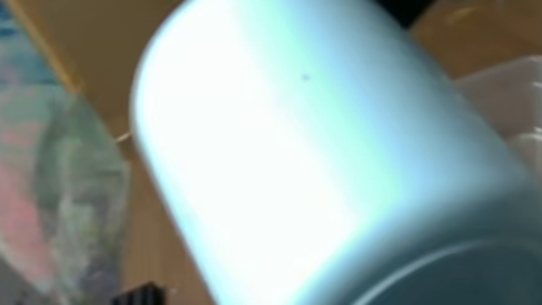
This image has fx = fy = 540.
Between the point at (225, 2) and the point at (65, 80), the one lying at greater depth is the point at (65, 80).
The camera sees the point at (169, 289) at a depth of 26.9 inches.
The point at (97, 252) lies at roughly 43.9 inches from the camera.
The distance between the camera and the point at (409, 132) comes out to 3.4 inches.
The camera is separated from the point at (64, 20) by 33.9 inches.
